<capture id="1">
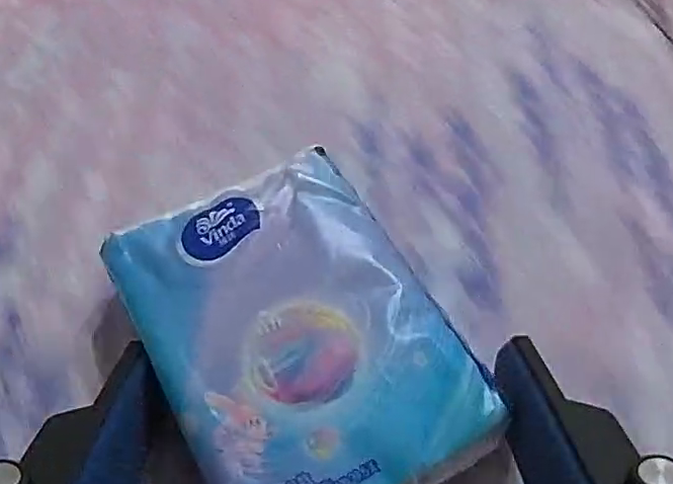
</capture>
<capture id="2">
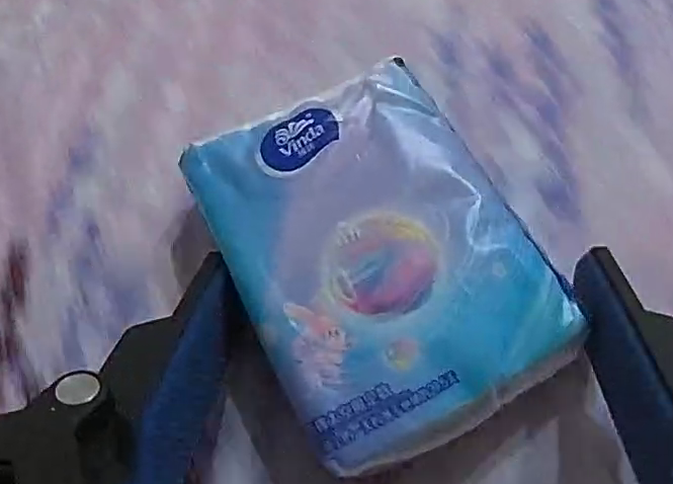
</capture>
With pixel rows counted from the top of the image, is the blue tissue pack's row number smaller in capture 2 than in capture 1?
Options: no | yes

yes

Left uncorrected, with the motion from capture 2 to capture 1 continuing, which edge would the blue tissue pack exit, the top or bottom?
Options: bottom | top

bottom

